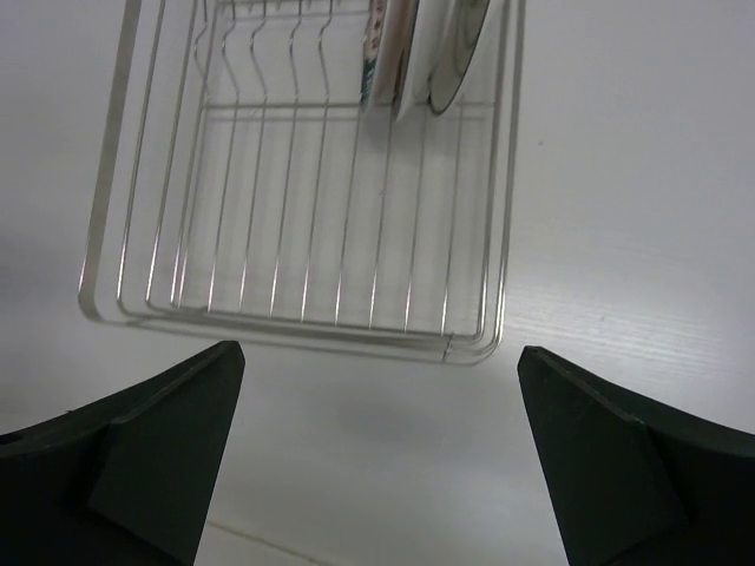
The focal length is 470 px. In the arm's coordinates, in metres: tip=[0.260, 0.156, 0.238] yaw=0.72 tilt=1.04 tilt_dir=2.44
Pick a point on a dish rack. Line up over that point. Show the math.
Dish rack: pixel (268, 212)
Going straight down, the gripper lands at: (451, 363)
Error right in the image ≈ -0.167 m
Error up in the image ≈ 0.142 m
Image right, in the arm's axes = (cos(yaw), sin(yaw)) = (cos(0.72), sin(0.72)) = (0.752, 0.659)
Image up, in the arm's axes = (-sin(yaw), cos(yaw)) = (-0.659, 0.752)
Move = error right × image right + error up × image up = -0.167 × (0.752, 0.659) + 0.142 × (-0.659, 0.752) = (-0.219, -0.003) m
Target = tip + move = (0.260, 0.156) + (-0.219, -0.003) = (0.041, 0.153) m
Distance to move = √((-0.219)² + (-0.003)²) = 0.219 m
Lined up before moving (within 0.02 m)? 0.219 ≥ 0.02, so no
